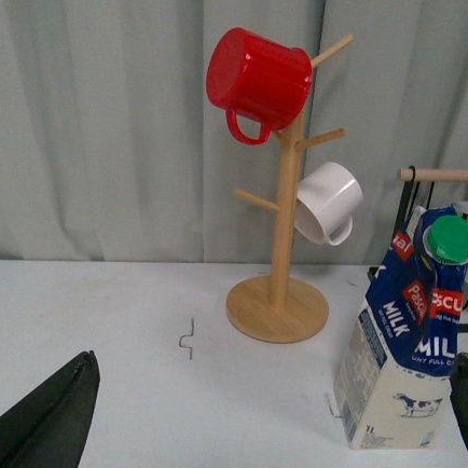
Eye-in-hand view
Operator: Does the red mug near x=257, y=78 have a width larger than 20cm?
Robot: Nope
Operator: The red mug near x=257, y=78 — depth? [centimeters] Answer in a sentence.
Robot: The red mug near x=257, y=78 has a depth from the camera of 34.2cm.
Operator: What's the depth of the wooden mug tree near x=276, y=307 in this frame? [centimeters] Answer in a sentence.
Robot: The camera is separated from the wooden mug tree near x=276, y=307 by 51.6cm.
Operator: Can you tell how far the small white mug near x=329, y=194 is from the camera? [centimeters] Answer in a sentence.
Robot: Relative to the camera, the small white mug near x=329, y=194 sits at a depth of 45.5cm.
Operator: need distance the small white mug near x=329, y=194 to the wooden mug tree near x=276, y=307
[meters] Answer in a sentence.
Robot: The distance of the small white mug near x=329, y=194 from the wooden mug tree near x=276, y=307 is about 0.148m.
